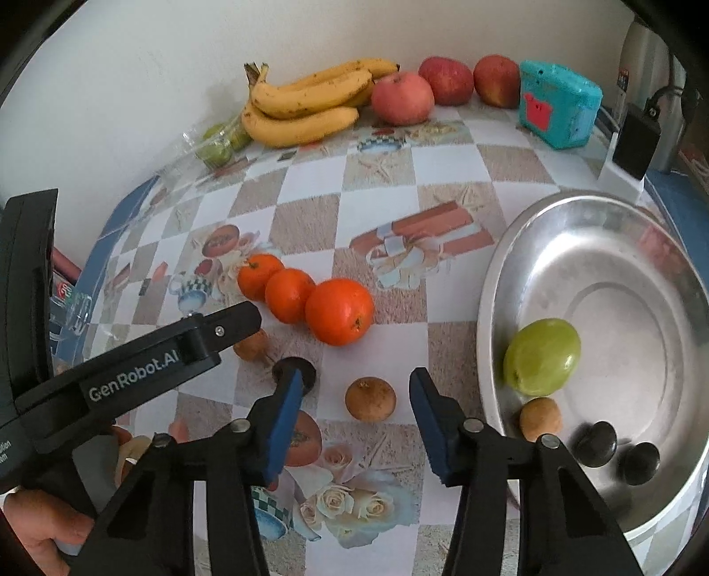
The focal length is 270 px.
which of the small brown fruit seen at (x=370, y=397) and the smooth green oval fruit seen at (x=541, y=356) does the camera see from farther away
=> small brown fruit
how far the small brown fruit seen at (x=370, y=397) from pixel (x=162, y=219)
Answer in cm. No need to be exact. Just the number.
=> 39
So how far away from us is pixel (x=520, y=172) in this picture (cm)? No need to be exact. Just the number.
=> 19
